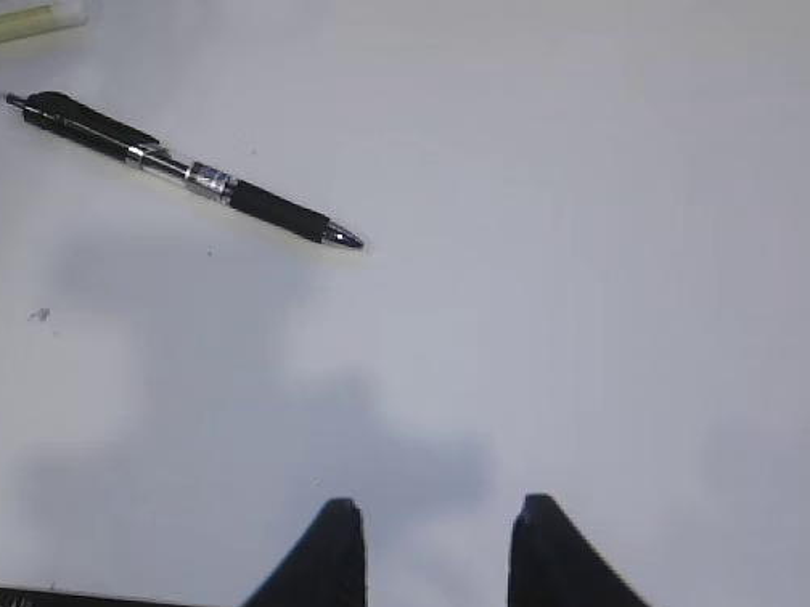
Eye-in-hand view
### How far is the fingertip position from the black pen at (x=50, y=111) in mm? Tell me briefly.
263 mm in a straight line.

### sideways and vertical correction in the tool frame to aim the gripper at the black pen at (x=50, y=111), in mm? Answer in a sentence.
Move the gripper 142 mm left and 32 mm up.

